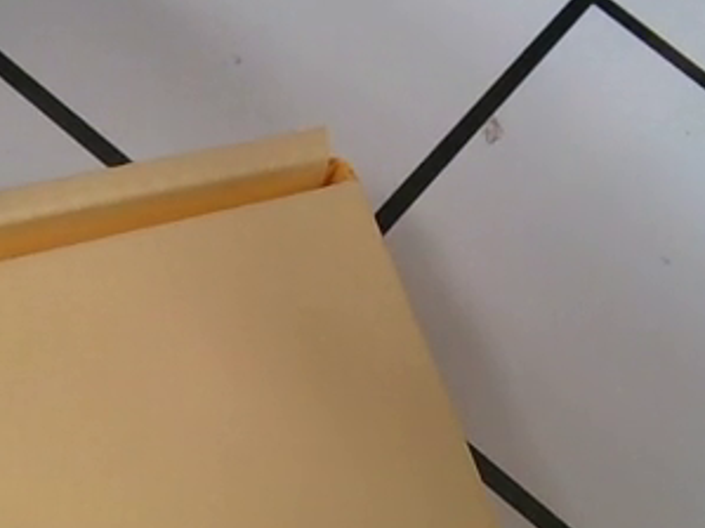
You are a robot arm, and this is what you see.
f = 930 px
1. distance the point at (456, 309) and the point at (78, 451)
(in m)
0.086 meters.
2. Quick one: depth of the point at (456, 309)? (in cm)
16.9 centimeters.
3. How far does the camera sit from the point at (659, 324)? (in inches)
7.1 inches.
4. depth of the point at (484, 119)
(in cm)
18.9 centimeters.
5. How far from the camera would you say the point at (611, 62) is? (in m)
0.204 meters.
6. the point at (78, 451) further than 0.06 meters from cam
Yep.
